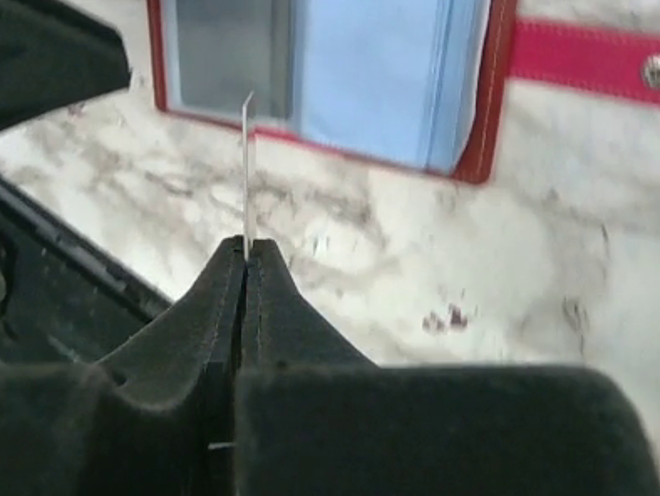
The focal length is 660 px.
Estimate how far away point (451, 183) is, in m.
0.253
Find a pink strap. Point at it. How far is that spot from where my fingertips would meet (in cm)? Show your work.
Where the fingertips would meet: pixel (254, 252), depth ≈ 14.9 cm
Pink strap: pixel (652, 69), depth ≈ 19.7 cm
Forward = object depth − fingertip depth = 19.7 − 14.9 = 4.8 cm
Right of the fingertips ≈ 11.9 cm
Down from the fingertips ≈ -4.9 cm
Total distance = √(forward² + right² + down²) = √(4.8² + 11.9² + (-4.9)²) = 13.7 cm
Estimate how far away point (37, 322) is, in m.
0.441
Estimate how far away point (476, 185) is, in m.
0.246
